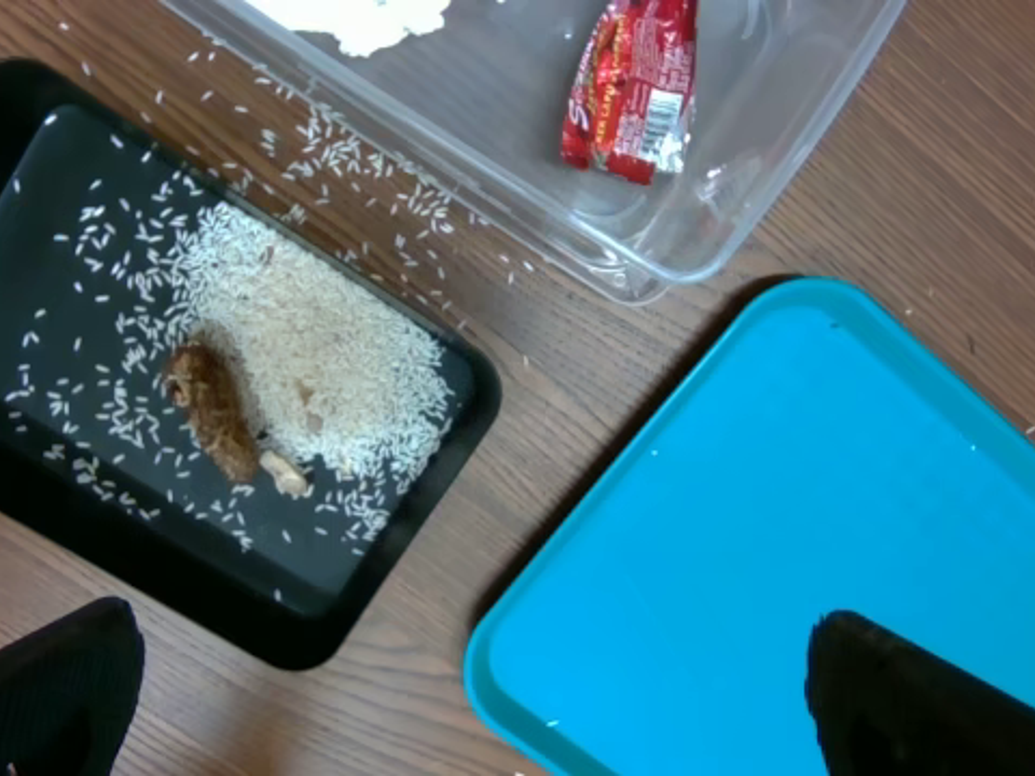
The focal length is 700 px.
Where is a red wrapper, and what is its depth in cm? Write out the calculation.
Pixel: (632, 89)
Opposite edges: (578, 77), (690, 96)
Size in the image = sqrt((690 - 578)^2 + (96 - 77)^2) = 114 px
True size ≈ 5.4 cm
Depth = focal length * true size / size in the image = 700 * 5.4 / 114 = 33.2 cm
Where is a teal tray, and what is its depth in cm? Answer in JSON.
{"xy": [824, 486], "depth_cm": 38.5}
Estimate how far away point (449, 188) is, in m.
0.350
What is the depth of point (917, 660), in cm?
7.6
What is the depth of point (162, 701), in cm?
38.1
